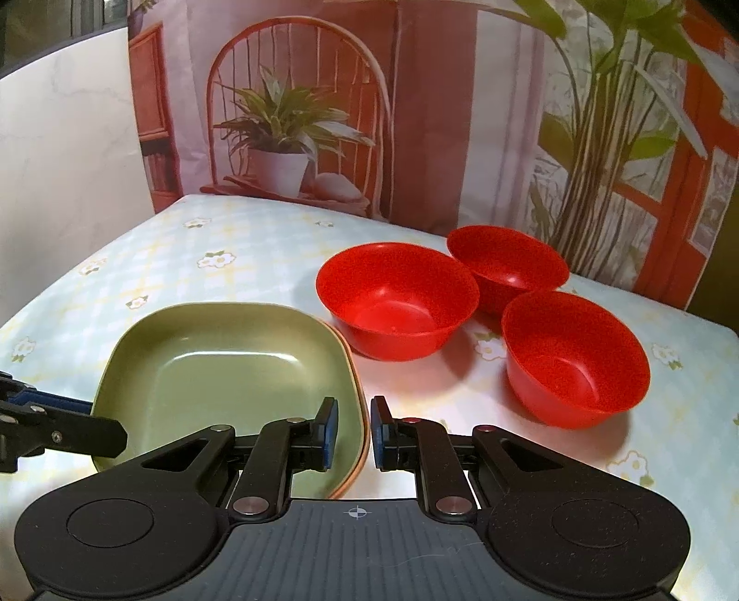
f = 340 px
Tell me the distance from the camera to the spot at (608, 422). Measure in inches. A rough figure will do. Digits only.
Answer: 8
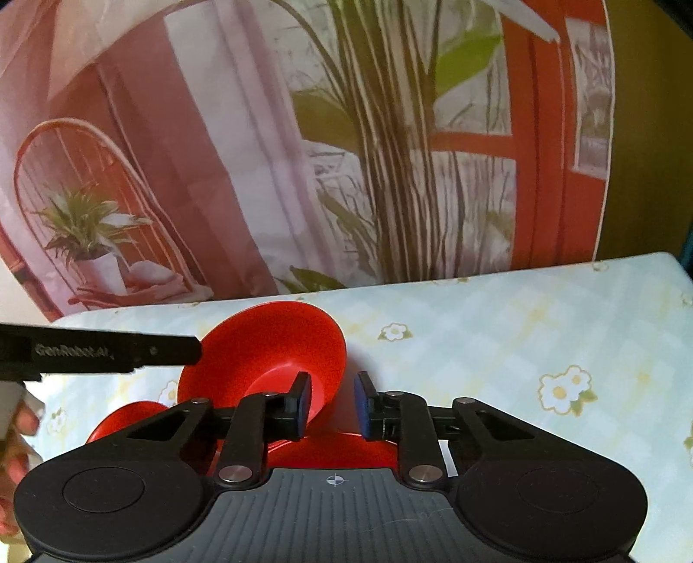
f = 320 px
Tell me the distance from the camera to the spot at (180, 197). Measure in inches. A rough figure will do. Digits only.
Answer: 14
